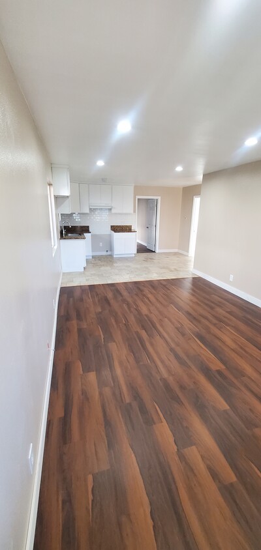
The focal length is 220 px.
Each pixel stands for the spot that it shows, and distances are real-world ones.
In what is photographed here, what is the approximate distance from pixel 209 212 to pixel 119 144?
282 cm

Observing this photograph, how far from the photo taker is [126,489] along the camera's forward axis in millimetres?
1249

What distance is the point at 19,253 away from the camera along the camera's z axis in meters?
1.13

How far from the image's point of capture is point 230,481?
1.30 meters

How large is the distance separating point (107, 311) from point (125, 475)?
2.26 m

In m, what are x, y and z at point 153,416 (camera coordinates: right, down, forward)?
(0.17, 1.09, 1.69)

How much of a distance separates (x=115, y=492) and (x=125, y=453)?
215mm

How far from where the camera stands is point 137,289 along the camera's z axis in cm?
449

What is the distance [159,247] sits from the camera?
817 cm

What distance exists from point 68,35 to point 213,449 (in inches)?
98.8

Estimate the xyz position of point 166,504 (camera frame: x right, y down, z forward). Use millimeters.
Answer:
(195, 1241, 1188)

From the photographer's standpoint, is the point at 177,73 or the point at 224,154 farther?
the point at 224,154

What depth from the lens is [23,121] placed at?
57.8 inches

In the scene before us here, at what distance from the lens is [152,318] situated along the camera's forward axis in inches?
129

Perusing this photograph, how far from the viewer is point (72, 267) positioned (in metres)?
5.54

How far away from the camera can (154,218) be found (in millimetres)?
7949

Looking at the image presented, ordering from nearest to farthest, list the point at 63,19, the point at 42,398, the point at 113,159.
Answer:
1. the point at 63,19
2. the point at 42,398
3. the point at 113,159

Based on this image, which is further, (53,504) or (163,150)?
(163,150)

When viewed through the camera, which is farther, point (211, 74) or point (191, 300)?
point (191, 300)

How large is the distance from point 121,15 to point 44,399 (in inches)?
89.5

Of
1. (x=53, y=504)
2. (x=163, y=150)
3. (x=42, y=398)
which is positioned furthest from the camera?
(x=163, y=150)

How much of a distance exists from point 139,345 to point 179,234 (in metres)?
6.30

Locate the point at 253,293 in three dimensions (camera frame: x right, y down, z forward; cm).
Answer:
(217, 33, 389)
